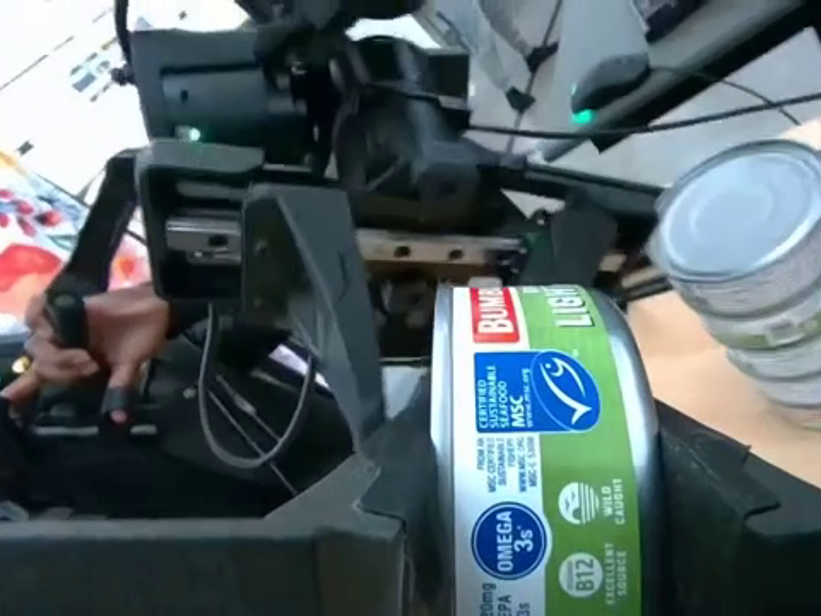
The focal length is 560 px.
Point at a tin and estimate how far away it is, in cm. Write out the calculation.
Position in the image: (539, 462)
Edges: (450, 450), (650, 450)
Apparent size = 650 - 450 = 200 px
Physical size ≈ 3.0 cm
Depth = focal length × physical size / apparent size = 560 × 3.0 / 200 = 8.4 cm
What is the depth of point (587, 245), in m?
0.198
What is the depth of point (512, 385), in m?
0.085
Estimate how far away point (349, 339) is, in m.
0.146
